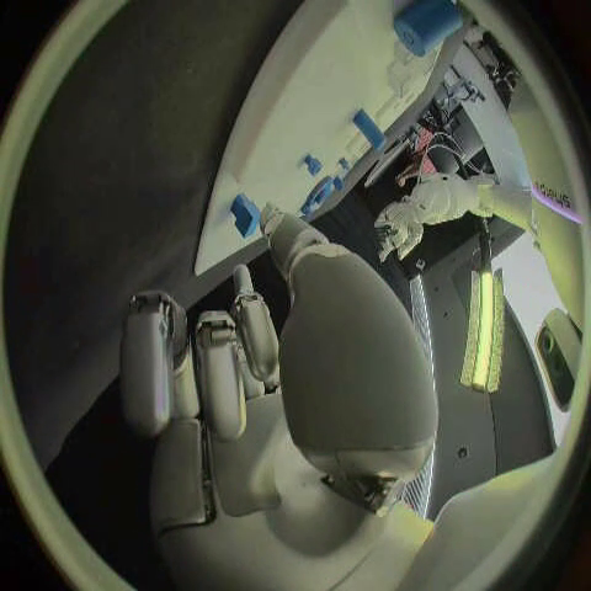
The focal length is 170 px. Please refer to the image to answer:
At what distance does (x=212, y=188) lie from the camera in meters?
0.107

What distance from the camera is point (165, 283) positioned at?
0.456 ft

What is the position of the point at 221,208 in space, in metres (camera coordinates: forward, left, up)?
(0.124, 0.058, 0.058)

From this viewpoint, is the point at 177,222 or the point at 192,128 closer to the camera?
the point at 192,128

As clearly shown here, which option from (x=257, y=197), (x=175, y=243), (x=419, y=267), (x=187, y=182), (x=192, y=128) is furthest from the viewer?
(x=419, y=267)

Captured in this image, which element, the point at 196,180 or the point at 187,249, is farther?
the point at 187,249

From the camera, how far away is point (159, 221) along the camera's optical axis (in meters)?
0.086

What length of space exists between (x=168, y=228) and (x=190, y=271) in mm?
75

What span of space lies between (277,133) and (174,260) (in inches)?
4.75

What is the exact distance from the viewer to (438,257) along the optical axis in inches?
91.23

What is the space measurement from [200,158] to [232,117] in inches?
1.07

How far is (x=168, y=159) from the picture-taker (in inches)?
2.43

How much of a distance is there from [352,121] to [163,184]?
176 millimetres

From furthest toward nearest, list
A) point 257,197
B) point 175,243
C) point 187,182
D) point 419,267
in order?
point 419,267 → point 257,197 → point 175,243 → point 187,182

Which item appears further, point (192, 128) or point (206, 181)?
point (206, 181)

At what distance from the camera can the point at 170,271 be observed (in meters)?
0.134

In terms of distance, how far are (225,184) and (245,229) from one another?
0.034 meters

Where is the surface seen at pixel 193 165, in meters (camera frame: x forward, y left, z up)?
(0.079, 0.059, 0.063)

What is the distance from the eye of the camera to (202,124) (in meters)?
0.063

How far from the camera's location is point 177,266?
0.140 meters

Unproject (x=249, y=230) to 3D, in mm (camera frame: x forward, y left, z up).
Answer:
(132, 34, 43)

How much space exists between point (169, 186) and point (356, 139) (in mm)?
258

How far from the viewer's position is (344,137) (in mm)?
163
